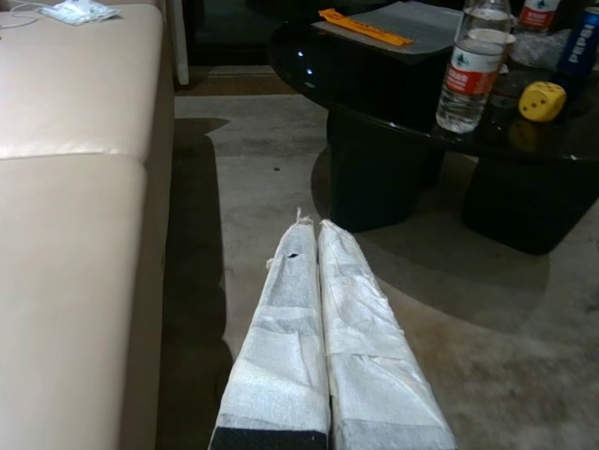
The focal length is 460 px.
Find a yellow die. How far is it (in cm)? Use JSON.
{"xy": [543, 95], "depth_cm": 72.2}
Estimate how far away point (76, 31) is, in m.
1.00
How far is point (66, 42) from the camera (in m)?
0.95
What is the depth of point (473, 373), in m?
0.89
